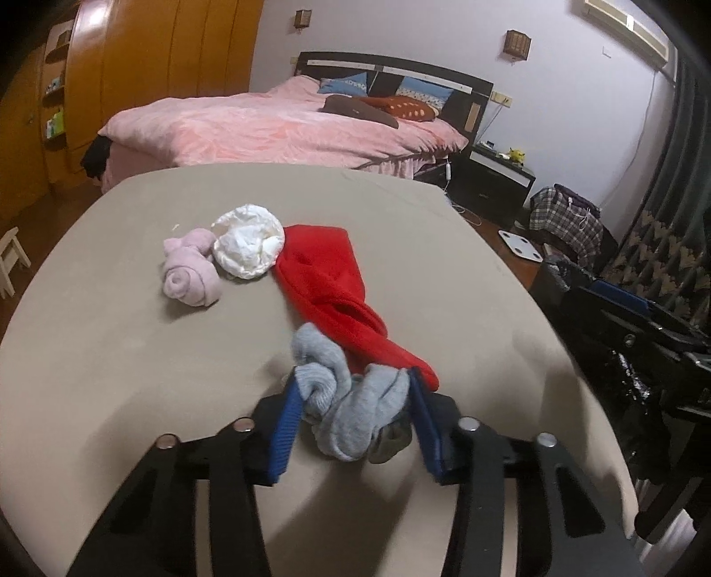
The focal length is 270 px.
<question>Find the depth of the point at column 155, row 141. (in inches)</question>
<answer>18.3</answer>
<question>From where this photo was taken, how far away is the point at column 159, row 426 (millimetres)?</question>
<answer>106</answer>
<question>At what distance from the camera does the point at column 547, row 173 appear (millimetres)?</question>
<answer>1550</answer>
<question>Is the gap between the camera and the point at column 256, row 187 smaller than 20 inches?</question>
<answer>yes</answer>
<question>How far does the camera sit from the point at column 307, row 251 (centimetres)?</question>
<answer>21.5</answer>
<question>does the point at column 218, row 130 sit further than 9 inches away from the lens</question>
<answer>yes</answer>
